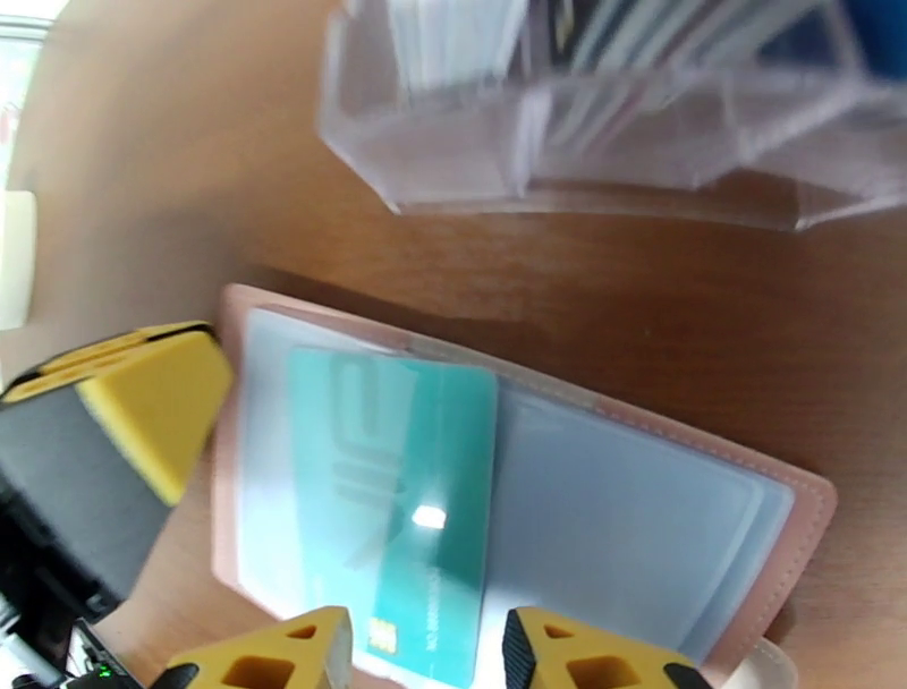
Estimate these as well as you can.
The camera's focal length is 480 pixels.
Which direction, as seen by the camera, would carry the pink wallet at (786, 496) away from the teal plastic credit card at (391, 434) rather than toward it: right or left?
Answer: right
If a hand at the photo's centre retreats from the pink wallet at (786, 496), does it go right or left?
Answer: left
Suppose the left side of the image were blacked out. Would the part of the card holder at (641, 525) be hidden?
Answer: no
